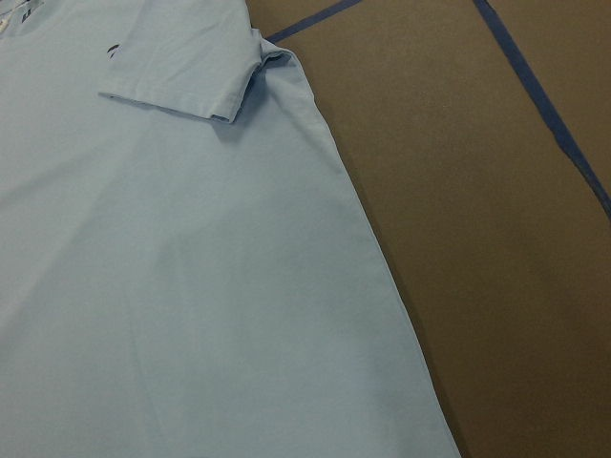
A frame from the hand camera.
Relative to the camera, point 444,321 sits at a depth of 275 mm.
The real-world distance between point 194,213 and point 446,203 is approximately 194 mm.
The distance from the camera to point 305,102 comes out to 355 mm.
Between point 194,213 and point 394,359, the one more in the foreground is point 394,359.
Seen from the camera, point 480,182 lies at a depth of 294 mm.
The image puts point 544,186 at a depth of 281 mm.
